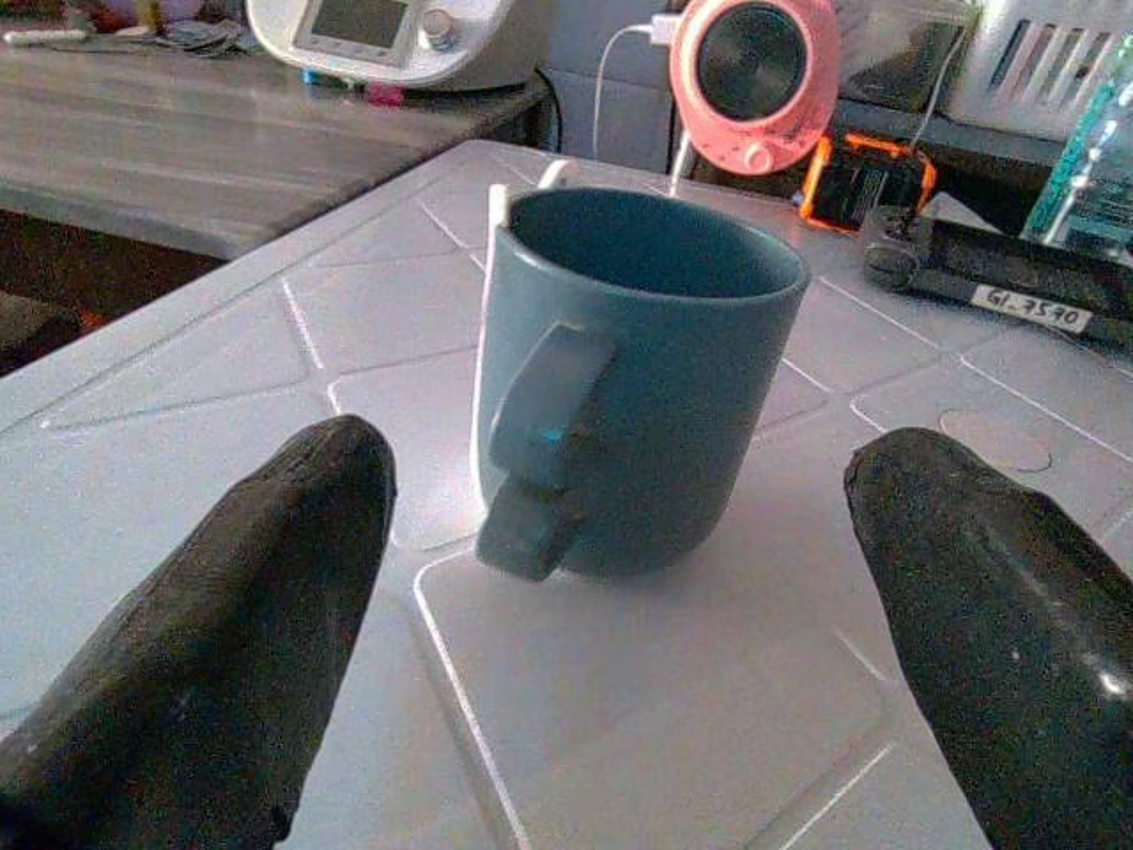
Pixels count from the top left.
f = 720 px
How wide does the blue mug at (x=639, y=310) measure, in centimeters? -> 6.7 cm.
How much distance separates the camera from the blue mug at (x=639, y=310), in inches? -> 5.5 in.
